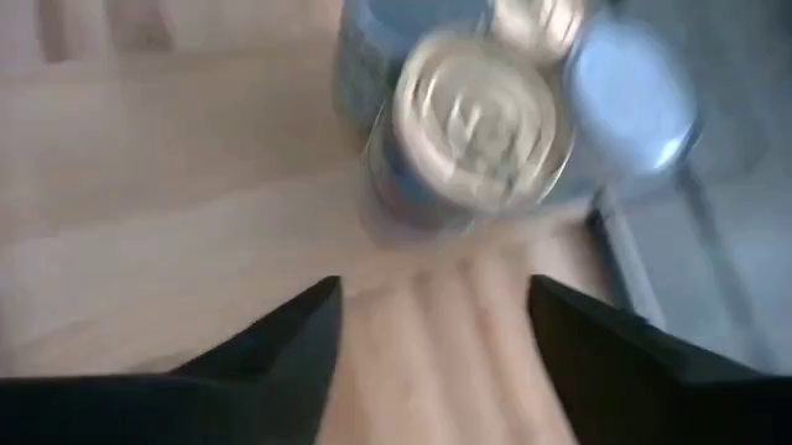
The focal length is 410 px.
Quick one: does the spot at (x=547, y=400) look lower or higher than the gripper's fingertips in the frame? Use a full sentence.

In the frame, the spot at (x=547, y=400) appears lower than the gripper's fingertips.

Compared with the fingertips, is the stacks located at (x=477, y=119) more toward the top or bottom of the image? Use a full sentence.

The stacks located at (x=477, y=119) is nearer the top of the image than the fingertips.

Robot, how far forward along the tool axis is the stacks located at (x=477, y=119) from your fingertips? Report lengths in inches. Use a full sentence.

Projected onto the approach axis, the distance from the fingertips to the stacks located at (x=477, y=119) comes to 3.9 inches.

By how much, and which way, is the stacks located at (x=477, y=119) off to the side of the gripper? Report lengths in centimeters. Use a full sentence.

The left/right displacement of the stacks located at (x=477, y=119) relative to the tool tip is 2.3 centimeters right.

